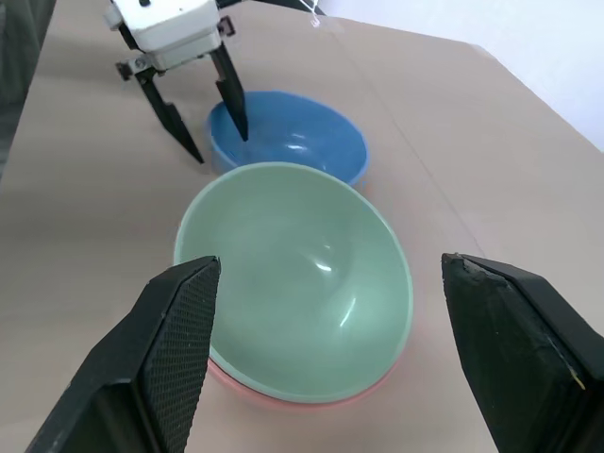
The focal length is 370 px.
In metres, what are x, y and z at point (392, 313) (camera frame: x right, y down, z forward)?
(0.055, 0.050, 0.214)

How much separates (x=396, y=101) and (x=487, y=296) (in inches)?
19.42

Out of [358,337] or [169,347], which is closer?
[169,347]

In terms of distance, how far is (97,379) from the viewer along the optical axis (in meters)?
0.06

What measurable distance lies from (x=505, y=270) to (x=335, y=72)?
1.636 feet

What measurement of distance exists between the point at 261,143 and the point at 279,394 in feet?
0.80

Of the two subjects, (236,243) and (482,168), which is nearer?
(236,243)

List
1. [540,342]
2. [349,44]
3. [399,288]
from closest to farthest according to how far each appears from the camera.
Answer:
[540,342]
[399,288]
[349,44]

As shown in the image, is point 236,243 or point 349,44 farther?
point 349,44

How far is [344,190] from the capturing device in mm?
238

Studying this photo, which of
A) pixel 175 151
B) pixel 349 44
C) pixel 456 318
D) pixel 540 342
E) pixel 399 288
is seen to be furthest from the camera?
pixel 349 44

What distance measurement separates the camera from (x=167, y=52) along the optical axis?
8.96 inches

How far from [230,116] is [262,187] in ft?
0.37

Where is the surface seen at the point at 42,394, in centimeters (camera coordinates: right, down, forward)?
(-12.9, 8.5, 18.7)

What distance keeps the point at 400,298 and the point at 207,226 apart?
0.12m

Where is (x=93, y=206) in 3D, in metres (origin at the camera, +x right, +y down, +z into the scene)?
(-0.148, -0.015, 0.269)

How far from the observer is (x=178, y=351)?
0.232 ft

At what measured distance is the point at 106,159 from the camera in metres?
0.30

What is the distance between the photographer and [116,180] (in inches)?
11.35

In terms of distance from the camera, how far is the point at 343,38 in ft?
2.02

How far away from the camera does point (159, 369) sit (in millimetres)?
62

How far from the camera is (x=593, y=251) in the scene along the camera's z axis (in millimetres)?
418
